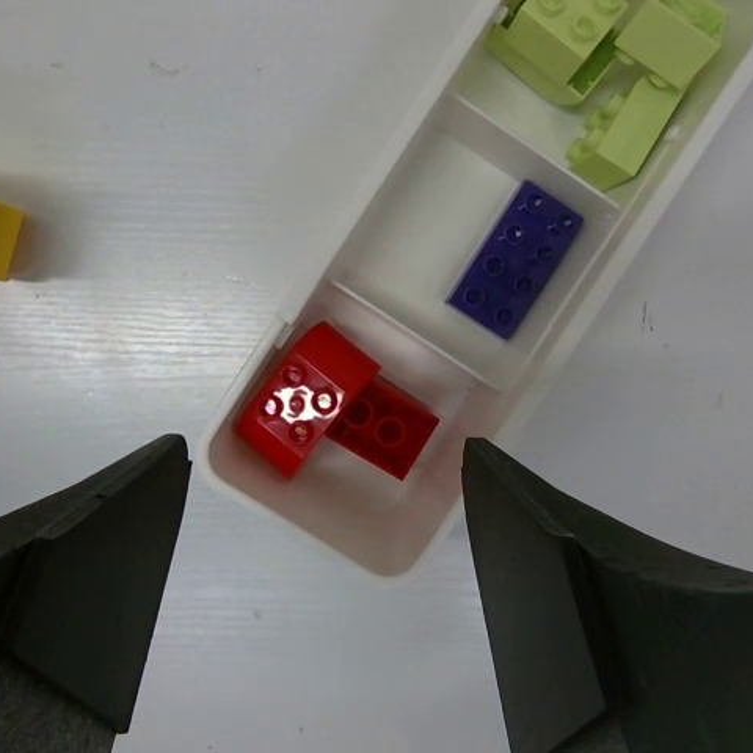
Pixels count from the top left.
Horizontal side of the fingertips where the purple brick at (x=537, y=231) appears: right
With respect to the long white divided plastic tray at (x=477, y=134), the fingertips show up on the left side of the frame.
